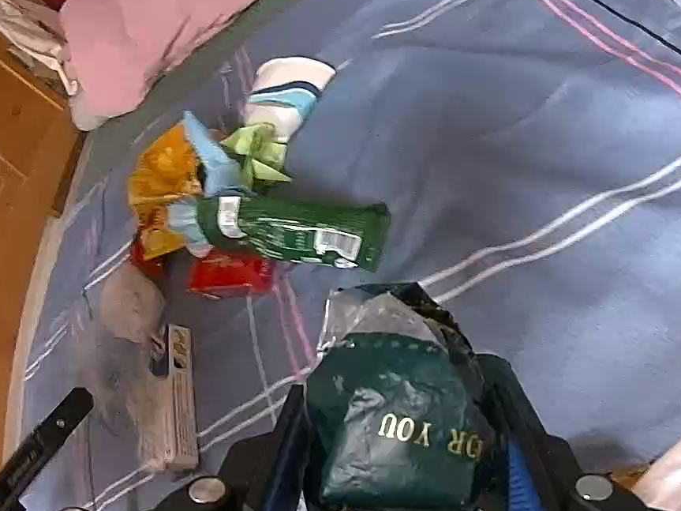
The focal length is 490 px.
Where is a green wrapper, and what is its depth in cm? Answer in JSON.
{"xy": [285, 230], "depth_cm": 33.3}
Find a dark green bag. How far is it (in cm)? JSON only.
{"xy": [408, 454], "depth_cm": 9.7}
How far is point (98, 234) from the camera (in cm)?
65.4
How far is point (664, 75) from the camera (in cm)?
28.3
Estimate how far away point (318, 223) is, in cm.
33.3
